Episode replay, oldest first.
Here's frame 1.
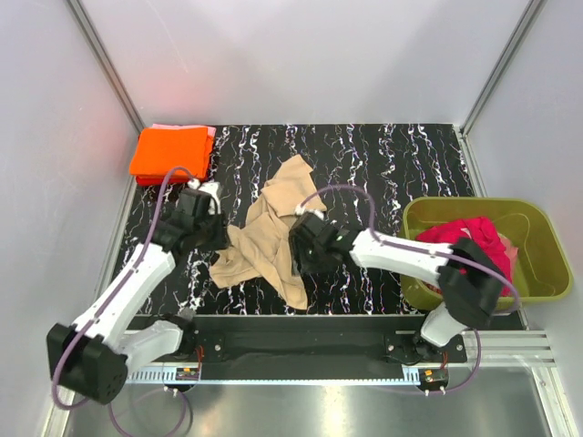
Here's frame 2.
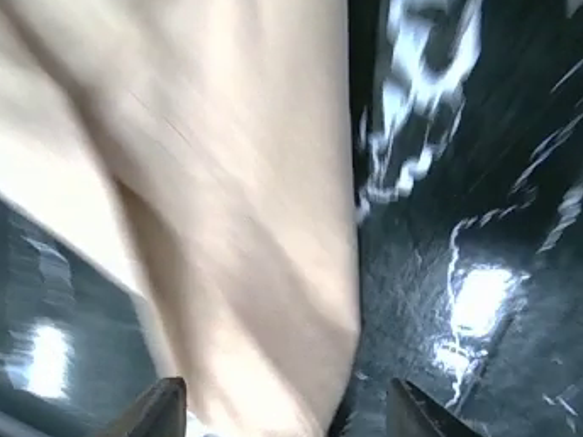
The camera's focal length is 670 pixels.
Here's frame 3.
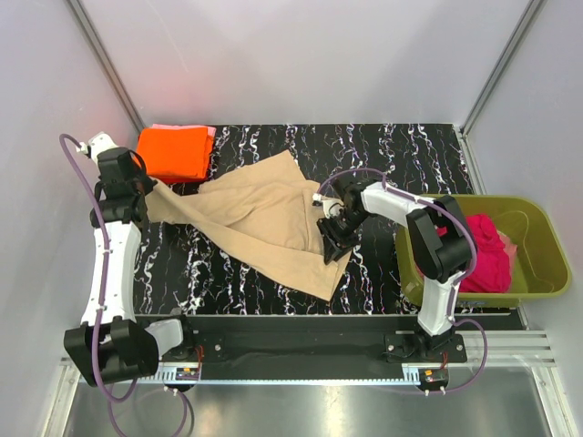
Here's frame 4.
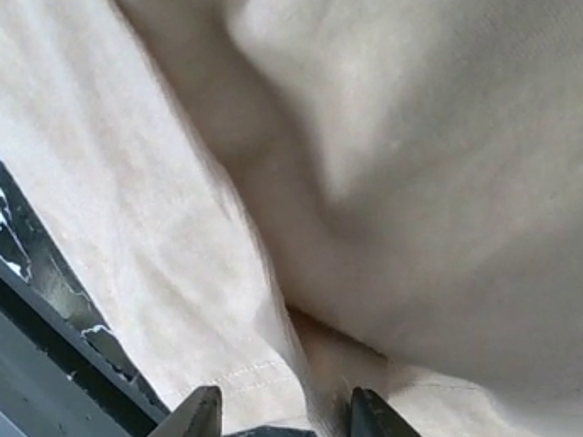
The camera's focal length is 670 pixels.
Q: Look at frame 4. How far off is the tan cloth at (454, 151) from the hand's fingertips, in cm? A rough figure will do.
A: Approximately 6 centimetres.
